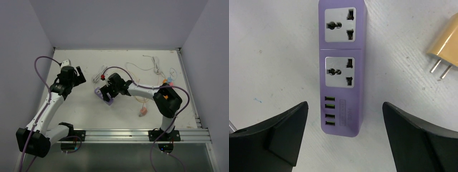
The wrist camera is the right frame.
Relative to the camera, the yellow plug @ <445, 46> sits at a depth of 13 cm.
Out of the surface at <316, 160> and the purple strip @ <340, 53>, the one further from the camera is the surface at <316, 160>.
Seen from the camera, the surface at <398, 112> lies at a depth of 11 cm.
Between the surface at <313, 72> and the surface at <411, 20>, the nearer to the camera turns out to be the surface at <411, 20>.
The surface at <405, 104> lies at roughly 17 cm from the camera.
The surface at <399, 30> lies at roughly 16 cm from the camera.
